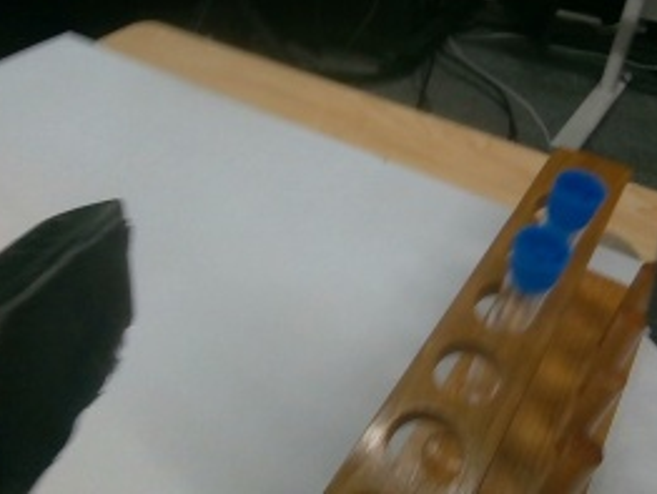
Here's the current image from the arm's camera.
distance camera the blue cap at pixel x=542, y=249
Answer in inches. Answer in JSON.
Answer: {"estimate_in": 6.5}
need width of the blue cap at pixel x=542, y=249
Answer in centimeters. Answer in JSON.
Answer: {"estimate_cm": 1.6}
